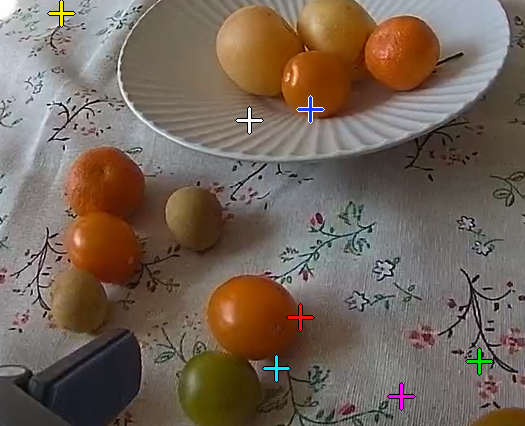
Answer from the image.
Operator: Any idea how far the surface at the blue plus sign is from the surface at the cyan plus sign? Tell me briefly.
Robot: I get 13.0 cm.
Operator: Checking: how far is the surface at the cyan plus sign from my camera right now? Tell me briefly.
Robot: Somewhere near 22.4 cm.
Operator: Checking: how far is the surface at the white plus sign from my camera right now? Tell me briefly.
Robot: About 29.5 cm.
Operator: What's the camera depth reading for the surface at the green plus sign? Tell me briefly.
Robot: Roughly 21.0 cm.
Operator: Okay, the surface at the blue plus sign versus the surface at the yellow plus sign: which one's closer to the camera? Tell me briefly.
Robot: The surface at the blue plus sign, it seems.
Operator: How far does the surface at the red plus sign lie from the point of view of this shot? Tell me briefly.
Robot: The camera is 23.4 cm from the surface at the red plus sign.
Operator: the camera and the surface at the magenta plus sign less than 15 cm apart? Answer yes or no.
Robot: no
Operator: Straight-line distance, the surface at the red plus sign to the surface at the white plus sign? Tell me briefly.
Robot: It's about 10.8 cm.
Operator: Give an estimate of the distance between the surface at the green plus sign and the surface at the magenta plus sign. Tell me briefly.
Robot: They're about 3.3 cm apart.
